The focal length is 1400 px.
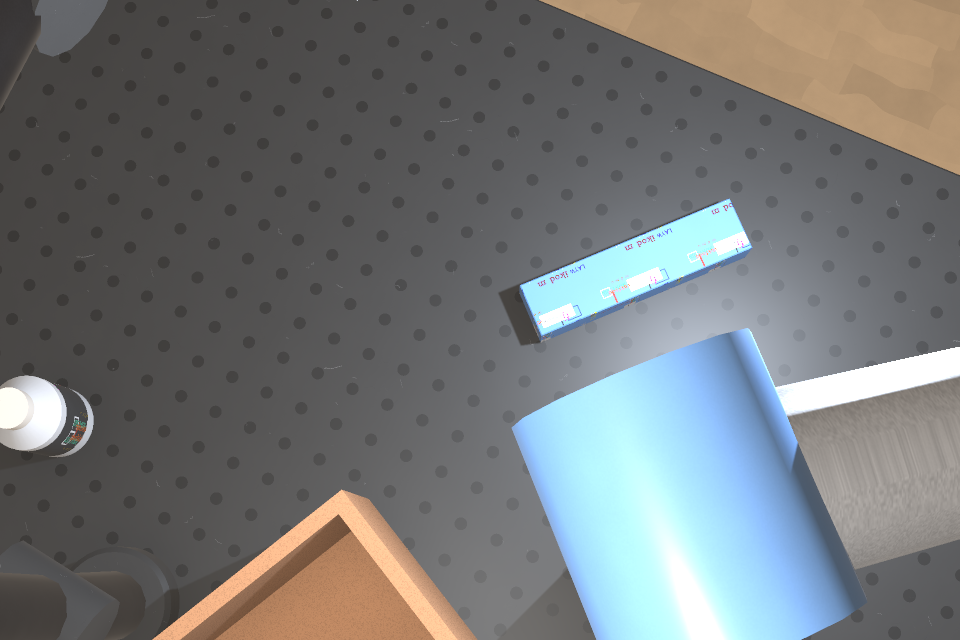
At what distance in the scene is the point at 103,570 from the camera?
1.066m

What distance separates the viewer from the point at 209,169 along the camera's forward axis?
1152 millimetres

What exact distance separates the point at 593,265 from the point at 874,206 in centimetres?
23.9

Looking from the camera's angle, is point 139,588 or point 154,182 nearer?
point 139,588

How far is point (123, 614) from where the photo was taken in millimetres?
1003

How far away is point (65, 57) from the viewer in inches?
46.11

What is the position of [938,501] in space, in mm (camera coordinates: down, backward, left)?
(66, -508, -167)

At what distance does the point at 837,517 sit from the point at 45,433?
2.313 ft

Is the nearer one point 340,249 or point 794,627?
point 794,627

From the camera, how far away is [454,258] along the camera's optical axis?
1134 mm

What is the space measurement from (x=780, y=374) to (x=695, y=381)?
66.4 cm

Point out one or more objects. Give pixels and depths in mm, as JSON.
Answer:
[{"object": "bottle", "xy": [43, 417], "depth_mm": 1029}]

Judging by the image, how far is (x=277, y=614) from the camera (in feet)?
3.571

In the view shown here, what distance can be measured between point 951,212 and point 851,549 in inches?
27.45

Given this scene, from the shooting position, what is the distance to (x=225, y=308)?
113.2cm

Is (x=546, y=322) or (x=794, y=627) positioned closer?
(x=794, y=627)

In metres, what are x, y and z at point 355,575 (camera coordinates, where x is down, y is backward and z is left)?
(0.200, -1.092, 0.097)

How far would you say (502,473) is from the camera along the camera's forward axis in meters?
1.104
